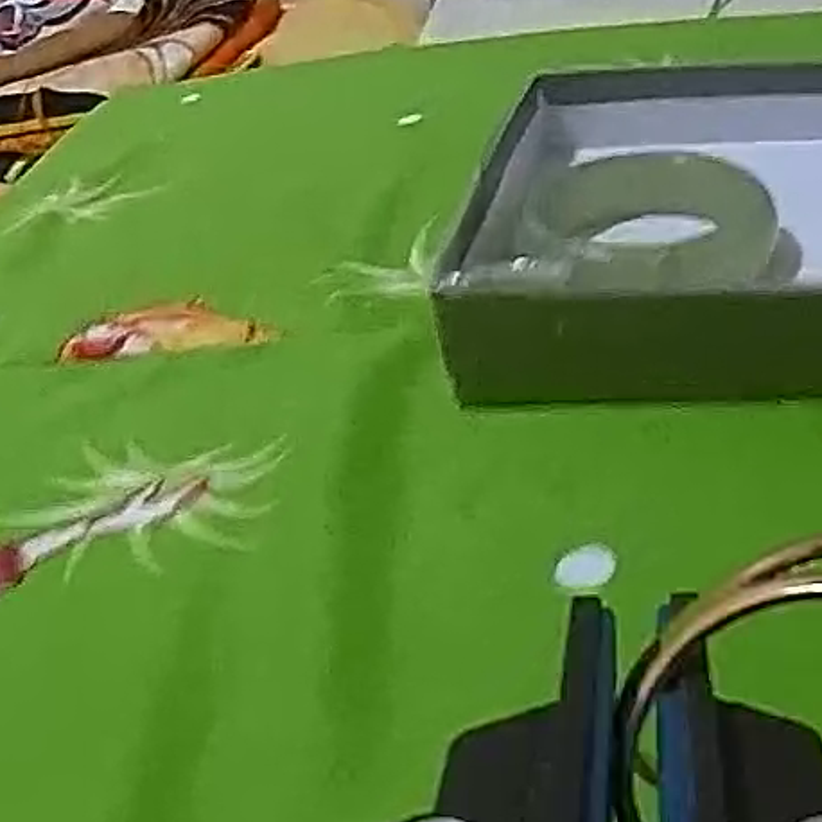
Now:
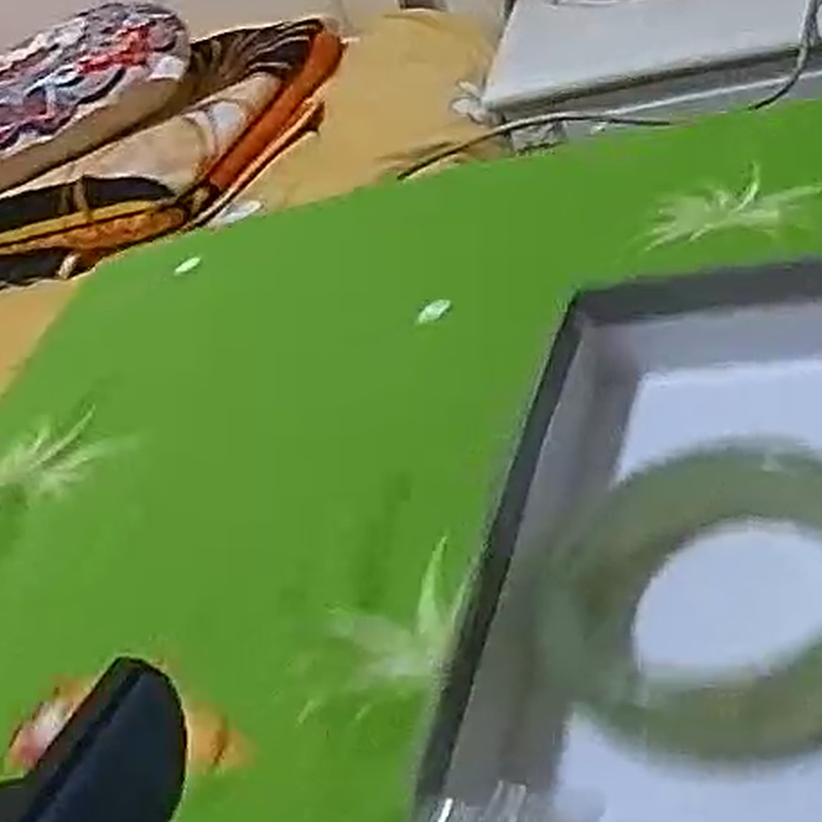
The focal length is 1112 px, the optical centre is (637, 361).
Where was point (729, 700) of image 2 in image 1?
[654, 256]
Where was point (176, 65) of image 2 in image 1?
[135, 3]
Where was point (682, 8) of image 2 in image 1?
[597, 1]
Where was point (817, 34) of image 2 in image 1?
[716, 17]
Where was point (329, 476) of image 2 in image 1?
[332, 199]
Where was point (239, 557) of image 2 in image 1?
[259, 242]
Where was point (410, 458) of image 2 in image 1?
[397, 190]
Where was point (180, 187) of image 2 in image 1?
hidden
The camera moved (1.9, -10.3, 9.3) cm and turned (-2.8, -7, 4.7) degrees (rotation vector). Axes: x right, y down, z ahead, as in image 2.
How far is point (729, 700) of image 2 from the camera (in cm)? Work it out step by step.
Match in image 1: (654, 256)
Lens distortion: too large to triangulate
Estimated depth ≈ 19.4 cm
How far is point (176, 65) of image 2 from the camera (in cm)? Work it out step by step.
Match in image 1: (135, 3)
Lens distortion: too large to triangulate
Estimated depth ≈ 101.4 cm
